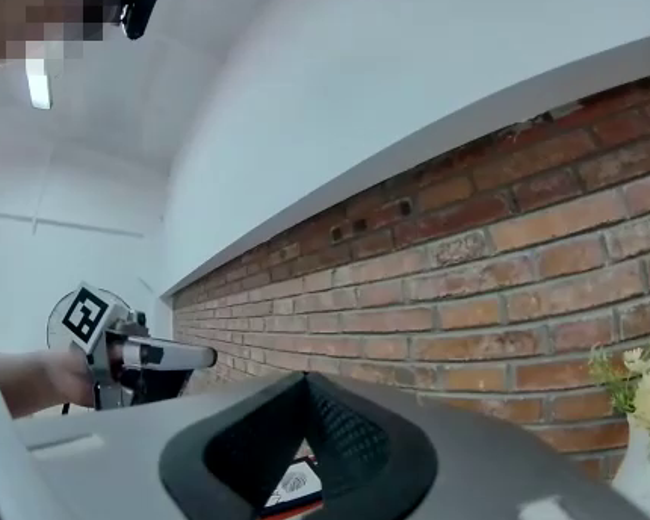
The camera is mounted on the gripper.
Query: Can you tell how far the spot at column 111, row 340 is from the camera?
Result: about 18.4 centimeters
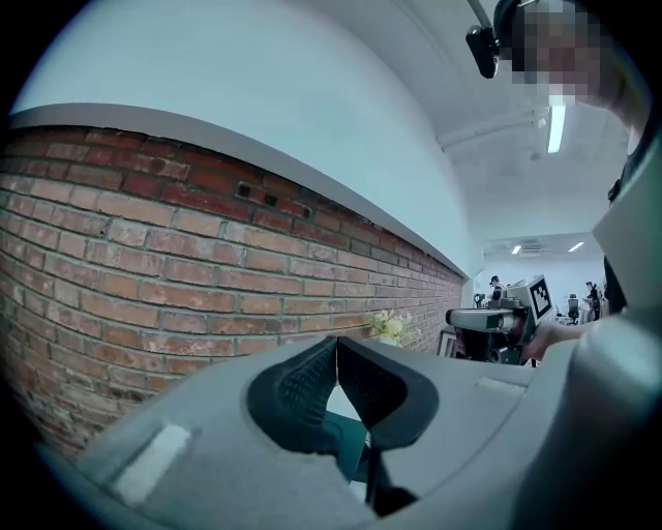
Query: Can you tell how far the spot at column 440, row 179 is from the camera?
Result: about 104.2 centimeters
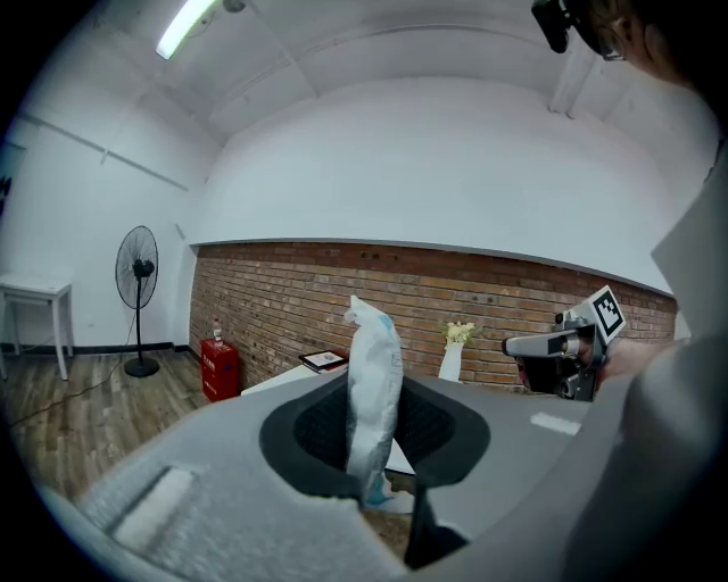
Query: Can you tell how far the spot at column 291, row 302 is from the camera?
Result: about 115.5 centimeters
